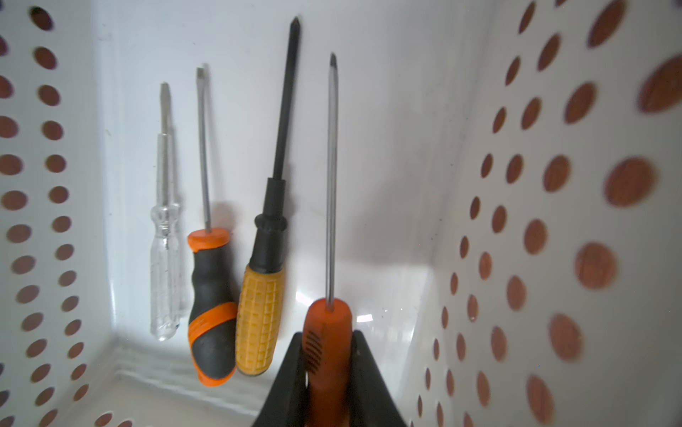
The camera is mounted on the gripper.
The distance from the camera to the point at 441,106 comes out to 106 millimeters.
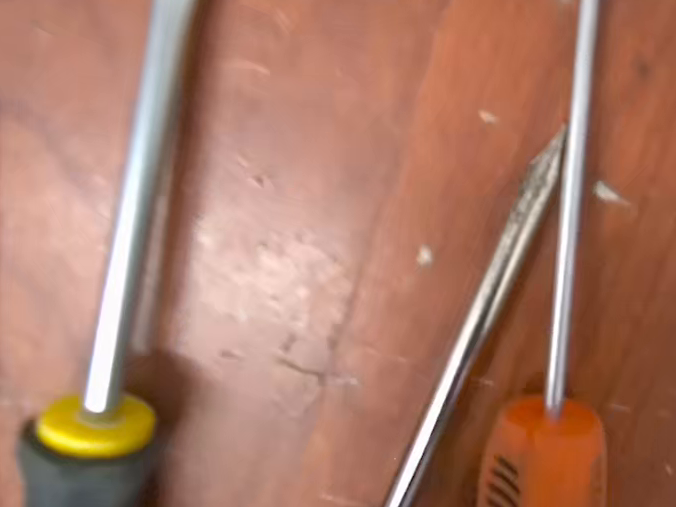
The distance from the camera to the point at 481,293 comes out to 98 millimeters.
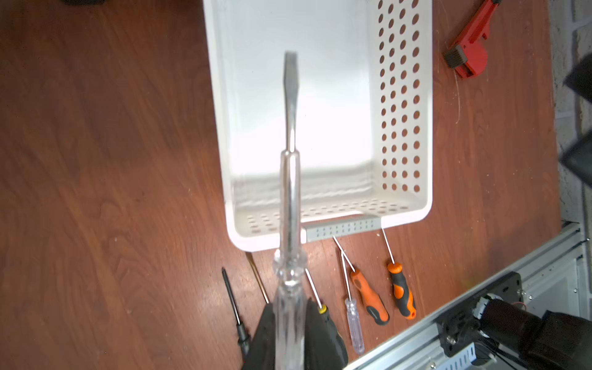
The distance from the camera to the point at 293,296 comes out to 75 millimeters.
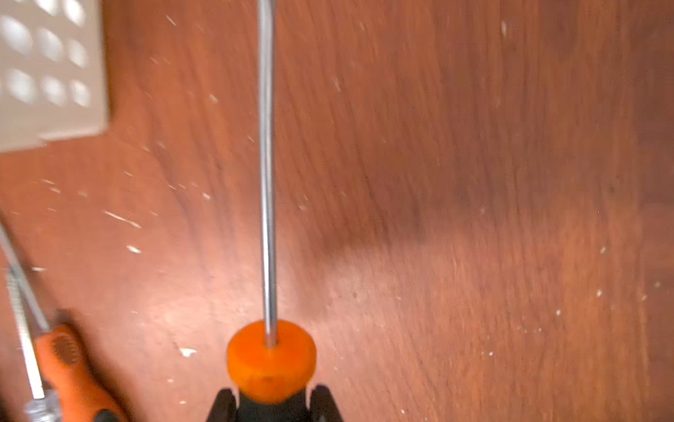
The distance from the camera to the point at 401,176 comes out to 164 millimeters.
